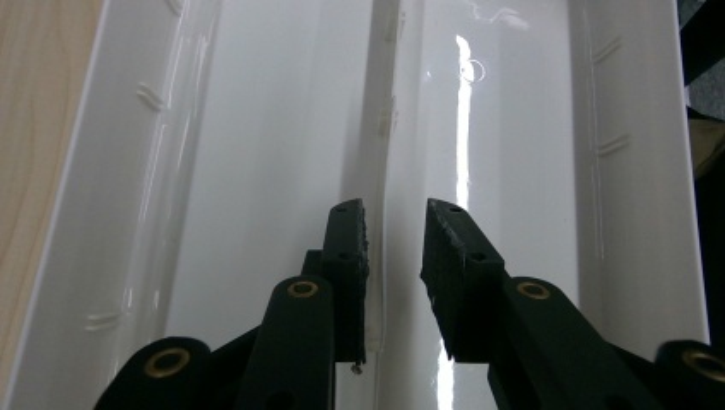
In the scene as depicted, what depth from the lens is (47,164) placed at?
233 millimetres

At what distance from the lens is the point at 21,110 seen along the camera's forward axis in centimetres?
23.9

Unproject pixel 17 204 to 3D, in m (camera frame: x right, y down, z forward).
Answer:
(-0.212, 0.000, 0.227)

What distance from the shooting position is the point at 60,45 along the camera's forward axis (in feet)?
0.818

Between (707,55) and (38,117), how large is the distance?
0.613m

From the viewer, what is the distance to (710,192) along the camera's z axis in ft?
1.008

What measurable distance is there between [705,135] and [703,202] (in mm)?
71

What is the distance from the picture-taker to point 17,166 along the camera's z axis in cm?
23.2

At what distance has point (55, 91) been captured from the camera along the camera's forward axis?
243 millimetres

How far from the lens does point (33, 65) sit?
0.805 feet

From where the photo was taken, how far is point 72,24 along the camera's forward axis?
9.96 inches

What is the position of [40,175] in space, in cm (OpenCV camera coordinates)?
(-20.2, -1.8, 23.2)

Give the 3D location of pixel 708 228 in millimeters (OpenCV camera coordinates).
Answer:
(278, 19, 294)

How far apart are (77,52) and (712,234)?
48.8 centimetres

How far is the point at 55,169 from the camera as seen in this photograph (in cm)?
23.3
